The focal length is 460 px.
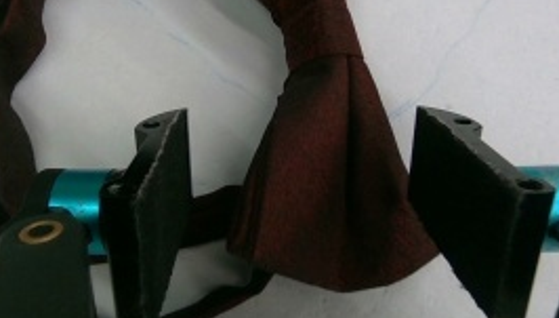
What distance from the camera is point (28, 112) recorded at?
0.395 ft

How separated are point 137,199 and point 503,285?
5.6 centimetres

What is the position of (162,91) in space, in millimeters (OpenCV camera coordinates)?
(-33, -19, 126)

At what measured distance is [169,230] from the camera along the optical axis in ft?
0.261

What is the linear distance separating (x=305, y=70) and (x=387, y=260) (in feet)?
0.157

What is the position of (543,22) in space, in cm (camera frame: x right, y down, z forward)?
(8.3, -4.3, 14.5)

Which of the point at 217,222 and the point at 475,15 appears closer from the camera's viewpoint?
the point at 217,222

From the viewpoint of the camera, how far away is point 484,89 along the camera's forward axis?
138mm

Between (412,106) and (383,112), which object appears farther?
(412,106)

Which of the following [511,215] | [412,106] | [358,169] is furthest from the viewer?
[412,106]

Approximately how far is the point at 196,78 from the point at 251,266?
5.3cm

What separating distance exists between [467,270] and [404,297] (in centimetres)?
4.7

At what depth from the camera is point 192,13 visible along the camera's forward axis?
0.132m

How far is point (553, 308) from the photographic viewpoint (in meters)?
0.127

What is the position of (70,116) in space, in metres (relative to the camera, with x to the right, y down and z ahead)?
(-0.057, -0.012, 0.121)

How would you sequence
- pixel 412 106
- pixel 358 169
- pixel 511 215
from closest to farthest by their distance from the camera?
pixel 511 215, pixel 358 169, pixel 412 106

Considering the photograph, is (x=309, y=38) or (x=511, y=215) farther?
(x=309, y=38)

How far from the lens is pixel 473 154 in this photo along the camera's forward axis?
0.076 metres

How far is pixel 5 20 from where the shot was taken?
0.110 m

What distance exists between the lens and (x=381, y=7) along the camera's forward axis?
5.49 inches

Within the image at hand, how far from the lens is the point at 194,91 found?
127mm

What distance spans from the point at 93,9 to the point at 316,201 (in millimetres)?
87
